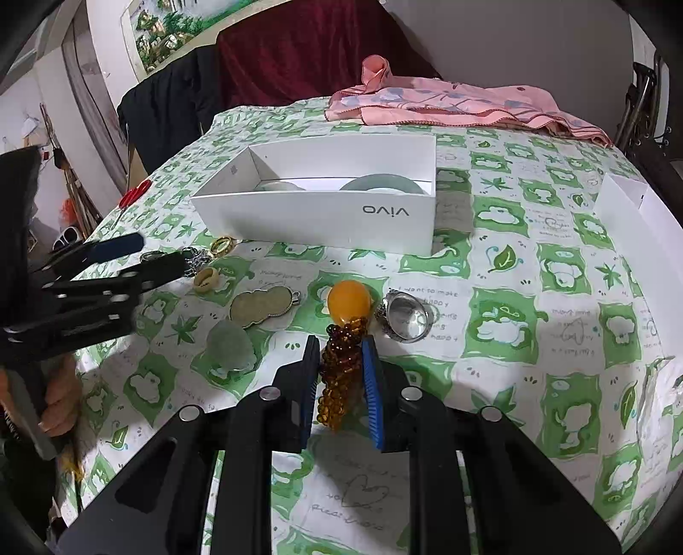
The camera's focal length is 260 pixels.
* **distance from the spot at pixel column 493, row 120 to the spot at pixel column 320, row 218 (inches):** 12.3
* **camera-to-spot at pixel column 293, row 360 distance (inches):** 5.1
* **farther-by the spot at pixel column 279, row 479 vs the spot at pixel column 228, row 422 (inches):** 0.9
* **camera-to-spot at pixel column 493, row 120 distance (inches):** 10.7
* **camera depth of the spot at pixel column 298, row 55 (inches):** 17.0
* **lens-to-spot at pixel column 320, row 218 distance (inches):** 6.4
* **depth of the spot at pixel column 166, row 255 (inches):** 5.7
